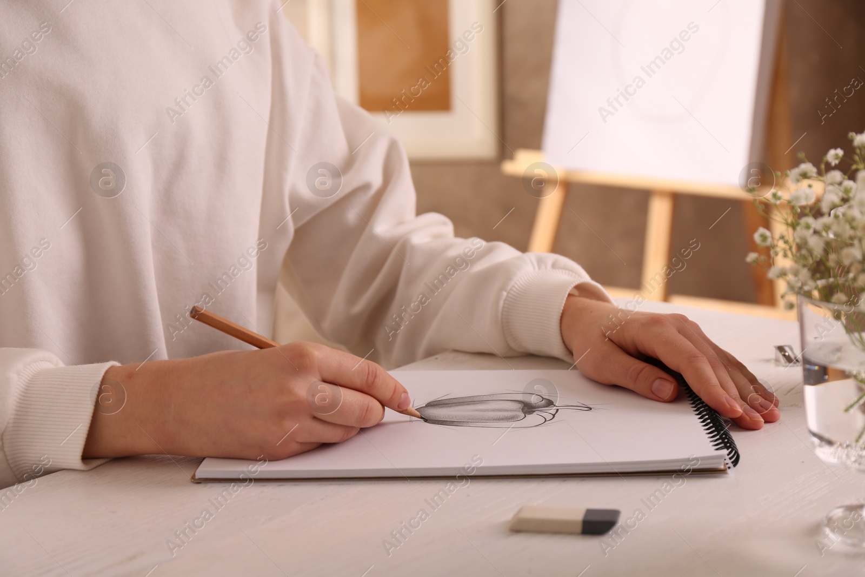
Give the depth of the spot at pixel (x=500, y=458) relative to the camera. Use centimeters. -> 54.1 cm
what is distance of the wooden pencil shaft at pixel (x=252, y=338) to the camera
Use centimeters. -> 60.1 cm
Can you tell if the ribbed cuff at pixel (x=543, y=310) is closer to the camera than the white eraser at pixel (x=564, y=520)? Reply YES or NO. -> NO
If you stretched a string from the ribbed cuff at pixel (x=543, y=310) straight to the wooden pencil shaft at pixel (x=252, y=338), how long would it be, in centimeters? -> 20.0 cm
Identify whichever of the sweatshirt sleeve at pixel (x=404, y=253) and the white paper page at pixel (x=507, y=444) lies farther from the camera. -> the sweatshirt sleeve
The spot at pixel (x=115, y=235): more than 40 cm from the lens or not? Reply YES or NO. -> YES
